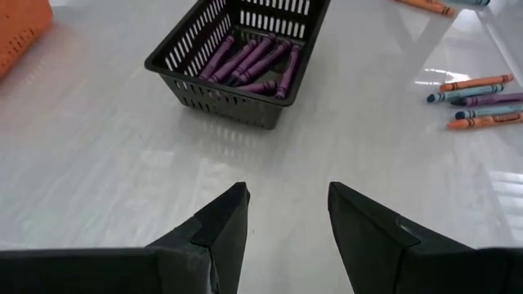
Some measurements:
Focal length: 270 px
From the hand camera's perspective, the black basket @ 248,19 is offset from the gripper centerline by 9.0 centimetres up.
Using the gripper's own axes, the move from the fingertips to the orange wax crayon @ 489,81 is 22.5 centimetres to the right, 2.8 centimetres up and 18.6 centimetres forward.
The displacement from the fingertips to the teal-blue crayon @ 449,96 in the end-effector frame is 17.4 centimetres to the right, 1.5 centimetres up and 16.7 centimetres forward.
Looking through the camera, the purple crayon @ 207,72 is about 25.9 centimetres away.
